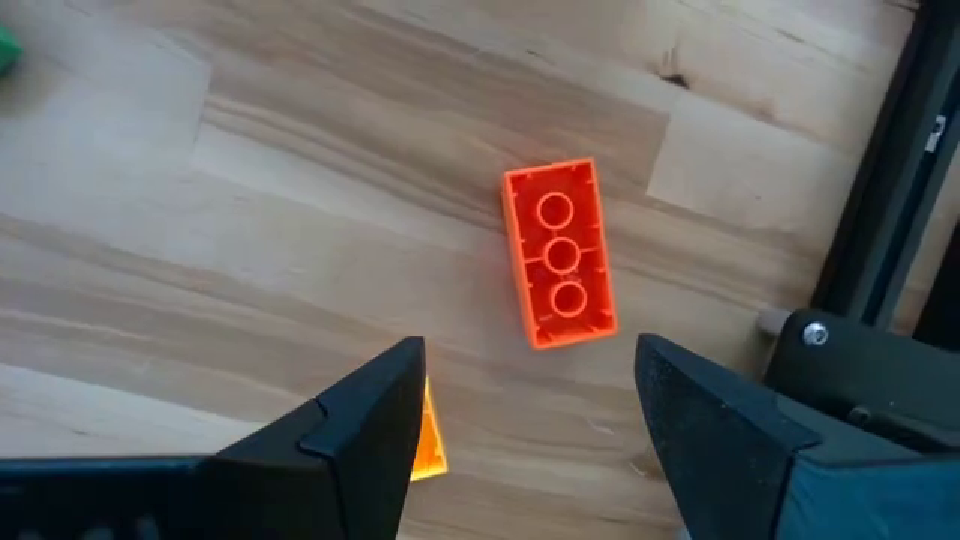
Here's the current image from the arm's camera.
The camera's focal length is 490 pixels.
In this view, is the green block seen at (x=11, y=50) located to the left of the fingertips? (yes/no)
yes
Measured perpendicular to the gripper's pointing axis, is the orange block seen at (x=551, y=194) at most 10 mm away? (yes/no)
no
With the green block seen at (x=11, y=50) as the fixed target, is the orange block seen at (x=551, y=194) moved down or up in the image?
up
